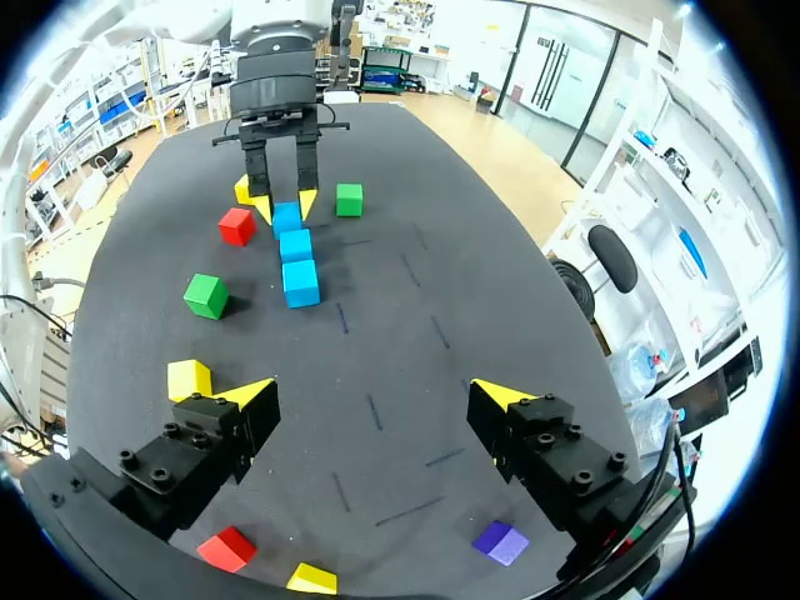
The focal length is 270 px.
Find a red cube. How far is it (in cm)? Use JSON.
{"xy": [238, 225], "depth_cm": 24.7}
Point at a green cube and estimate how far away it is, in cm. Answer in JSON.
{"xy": [348, 193], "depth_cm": 29.6}
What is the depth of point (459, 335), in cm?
24.3
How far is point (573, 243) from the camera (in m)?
1.231
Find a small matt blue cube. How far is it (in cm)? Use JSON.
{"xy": [301, 286], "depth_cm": 21.6}
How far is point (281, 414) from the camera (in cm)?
18.2
